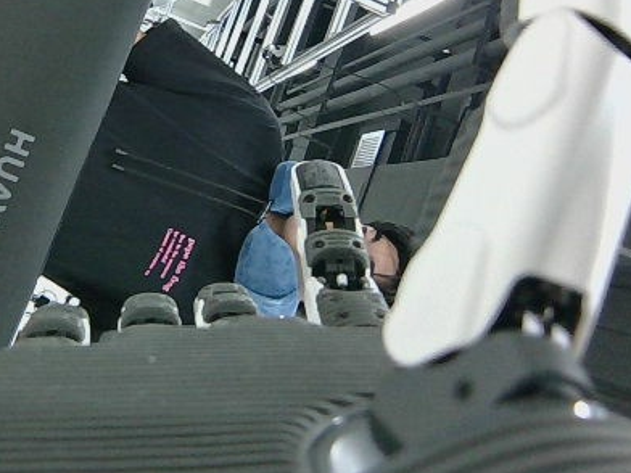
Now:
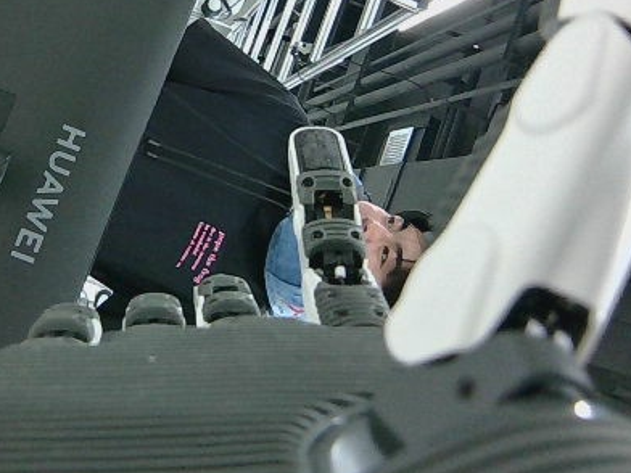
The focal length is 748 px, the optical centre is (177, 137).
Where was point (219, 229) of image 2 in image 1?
[189, 236]
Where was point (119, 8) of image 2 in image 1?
[70, 9]
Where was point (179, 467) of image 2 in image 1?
on the gripper
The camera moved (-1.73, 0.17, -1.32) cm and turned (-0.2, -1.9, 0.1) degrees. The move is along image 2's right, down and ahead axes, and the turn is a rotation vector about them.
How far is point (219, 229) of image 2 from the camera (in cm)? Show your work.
Match in image 1: (189, 236)
Lens distortion: small
Without the rotation = (189, 236) rotated by (0.2, 1.9, -0.1) degrees = (214, 233)
Disparity in x = 214 - 219 = -5 px, too small to triangulate
Depth by eye ≈ 128.3 cm
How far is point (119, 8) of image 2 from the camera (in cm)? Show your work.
Match in image 1: (70, 9)
Lens distortion: small
Without the rotation = (70, 9) rotated by (0.2, 1.9, -0.1) degrees = (95, 7)
Disparity in x = 95 - 119 = -24 px
Pixels from centre = 95 - 177 = -82 px
Depth = (focal length · move right - pixels from centre · move ahead) / disparity = (748 · (-1.73) - (-82) · (-1.32)) / (-24) = (-1294.04 - 108.24) / (-24) = -1402.28 / (-24) = 58.4 cm
